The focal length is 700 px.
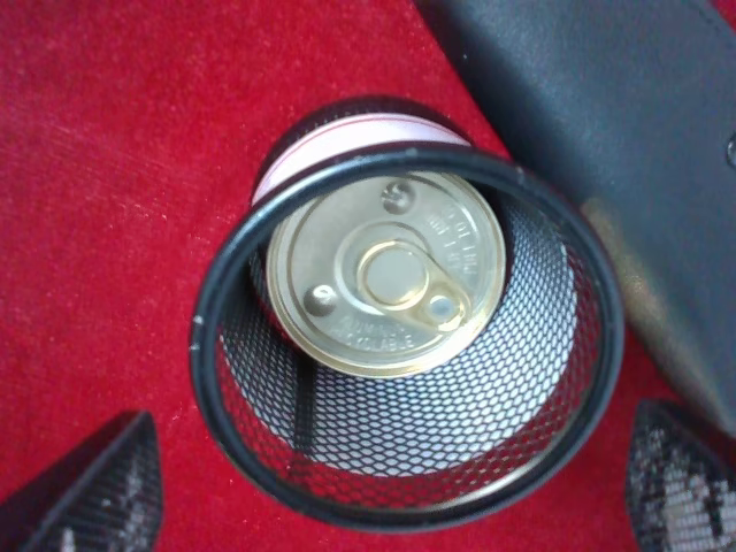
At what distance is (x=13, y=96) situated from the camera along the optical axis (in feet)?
0.697

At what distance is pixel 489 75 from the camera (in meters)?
0.193

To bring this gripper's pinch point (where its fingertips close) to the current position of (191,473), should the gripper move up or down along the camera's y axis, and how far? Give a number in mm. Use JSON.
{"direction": "down", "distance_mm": 45}

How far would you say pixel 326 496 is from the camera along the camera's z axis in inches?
3.46

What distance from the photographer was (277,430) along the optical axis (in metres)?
0.170

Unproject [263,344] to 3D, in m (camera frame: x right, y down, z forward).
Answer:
(-0.029, 0.019, 0.194)

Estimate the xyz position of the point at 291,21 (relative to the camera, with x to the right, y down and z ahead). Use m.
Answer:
(-0.024, -0.077, 0.211)

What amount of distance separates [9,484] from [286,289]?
149mm

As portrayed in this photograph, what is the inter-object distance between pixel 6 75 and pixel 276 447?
14.0cm

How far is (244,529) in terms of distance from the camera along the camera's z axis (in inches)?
11.01

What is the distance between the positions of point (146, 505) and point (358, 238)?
97 mm

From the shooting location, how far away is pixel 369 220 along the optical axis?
19.1 centimetres

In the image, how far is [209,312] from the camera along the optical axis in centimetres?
14.2

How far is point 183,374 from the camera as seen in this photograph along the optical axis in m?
0.252

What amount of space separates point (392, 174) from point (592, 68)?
3.38 inches

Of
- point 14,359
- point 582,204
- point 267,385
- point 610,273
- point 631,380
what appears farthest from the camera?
point 631,380

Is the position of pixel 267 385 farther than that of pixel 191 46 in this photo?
No

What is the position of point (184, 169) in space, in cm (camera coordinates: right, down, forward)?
(-5.9, -3.5, 22.5)

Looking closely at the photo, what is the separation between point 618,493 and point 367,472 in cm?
15.7

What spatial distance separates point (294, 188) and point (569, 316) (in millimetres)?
73

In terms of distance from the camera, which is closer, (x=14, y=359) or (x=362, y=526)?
(x=362, y=526)

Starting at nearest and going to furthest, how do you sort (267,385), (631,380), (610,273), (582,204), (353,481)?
(353,481) < (610,273) < (267,385) < (582,204) < (631,380)

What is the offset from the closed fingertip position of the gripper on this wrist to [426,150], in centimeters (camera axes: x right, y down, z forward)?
(0.8, -5.4, 1.1)

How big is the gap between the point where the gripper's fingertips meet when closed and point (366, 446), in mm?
66

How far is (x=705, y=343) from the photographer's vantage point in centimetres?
21.9

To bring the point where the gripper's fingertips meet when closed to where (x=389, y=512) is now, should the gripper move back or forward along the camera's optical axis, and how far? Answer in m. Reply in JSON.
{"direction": "forward", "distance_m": 0.044}

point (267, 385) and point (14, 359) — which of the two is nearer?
point (267, 385)
